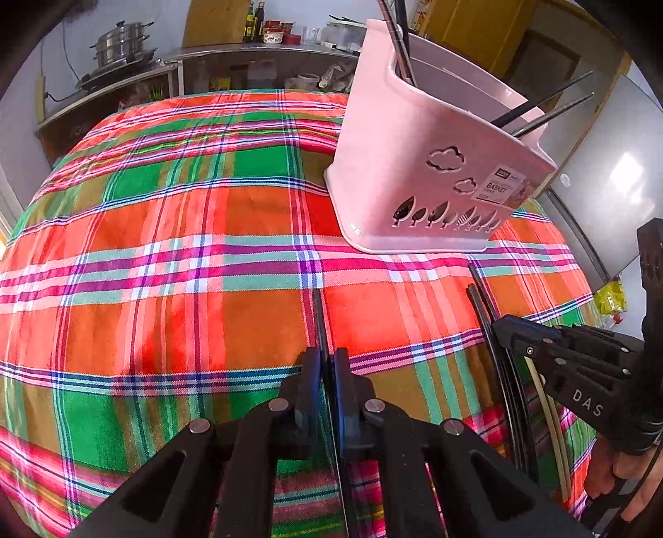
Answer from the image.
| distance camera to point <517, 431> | 118 mm |
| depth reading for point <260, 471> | 52 mm |
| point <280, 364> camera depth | 119 mm |
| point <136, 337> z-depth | 105 mm |
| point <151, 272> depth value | 124 mm |
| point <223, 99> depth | 291 mm |
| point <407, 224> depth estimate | 158 mm |
